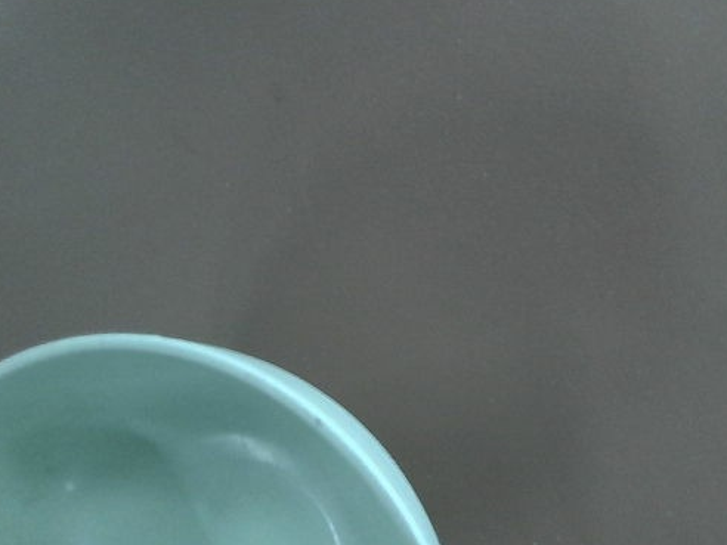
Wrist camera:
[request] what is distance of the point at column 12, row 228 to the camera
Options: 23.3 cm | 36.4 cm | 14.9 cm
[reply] 23.3 cm
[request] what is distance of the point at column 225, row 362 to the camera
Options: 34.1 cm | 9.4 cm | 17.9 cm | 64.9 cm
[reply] 17.9 cm
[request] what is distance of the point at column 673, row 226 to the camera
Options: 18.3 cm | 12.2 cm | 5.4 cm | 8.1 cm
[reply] 18.3 cm
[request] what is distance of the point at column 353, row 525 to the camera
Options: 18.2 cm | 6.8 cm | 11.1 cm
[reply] 18.2 cm
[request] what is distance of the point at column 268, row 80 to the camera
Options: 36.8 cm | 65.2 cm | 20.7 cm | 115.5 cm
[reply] 20.7 cm
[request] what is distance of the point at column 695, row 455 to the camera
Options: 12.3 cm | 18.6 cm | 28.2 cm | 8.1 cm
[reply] 18.6 cm
